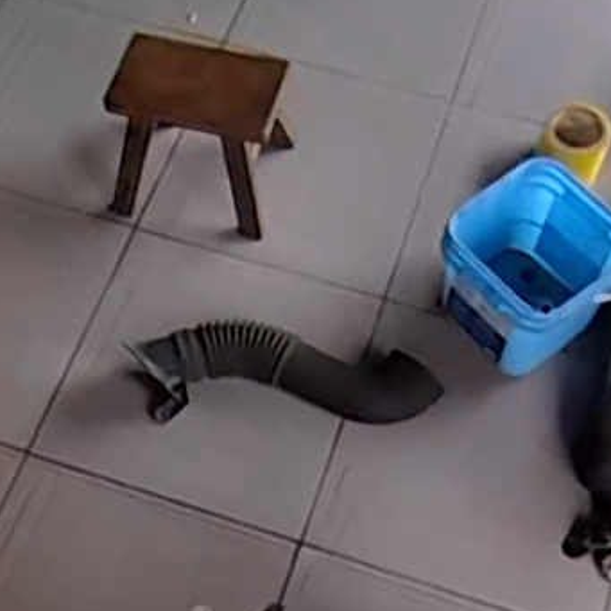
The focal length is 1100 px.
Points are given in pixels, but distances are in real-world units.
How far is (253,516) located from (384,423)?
0.715 ft

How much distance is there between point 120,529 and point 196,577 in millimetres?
120

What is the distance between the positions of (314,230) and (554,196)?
371 mm

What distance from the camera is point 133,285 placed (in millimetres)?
1644

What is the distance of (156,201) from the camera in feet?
5.533

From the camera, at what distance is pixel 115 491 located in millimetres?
1454

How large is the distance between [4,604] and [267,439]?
40.9 cm

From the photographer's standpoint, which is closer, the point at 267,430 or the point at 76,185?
the point at 267,430

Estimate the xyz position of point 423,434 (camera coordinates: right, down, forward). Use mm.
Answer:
(161, 176, 1493)

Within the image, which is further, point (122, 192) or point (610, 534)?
point (122, 192)

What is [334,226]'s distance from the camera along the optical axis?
1.732 metres

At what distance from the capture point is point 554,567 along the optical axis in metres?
1.442

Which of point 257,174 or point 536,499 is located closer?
point 536,499

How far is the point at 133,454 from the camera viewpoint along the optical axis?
4.882ft

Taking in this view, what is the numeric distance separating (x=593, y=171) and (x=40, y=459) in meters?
0.958

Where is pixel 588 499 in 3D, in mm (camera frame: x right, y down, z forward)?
(377, 258, 1463)

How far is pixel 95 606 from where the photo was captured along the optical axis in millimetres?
1357

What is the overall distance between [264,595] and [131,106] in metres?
0.664

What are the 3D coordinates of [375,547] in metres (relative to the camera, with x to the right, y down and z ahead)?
(0.092, 0.320, 1.438)

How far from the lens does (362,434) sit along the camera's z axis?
4.915ft

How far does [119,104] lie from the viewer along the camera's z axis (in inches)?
58.23
